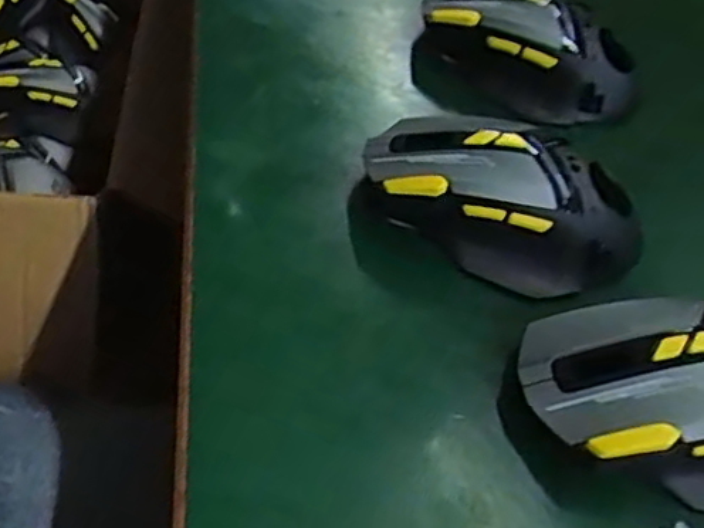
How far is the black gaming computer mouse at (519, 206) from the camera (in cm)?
33.0
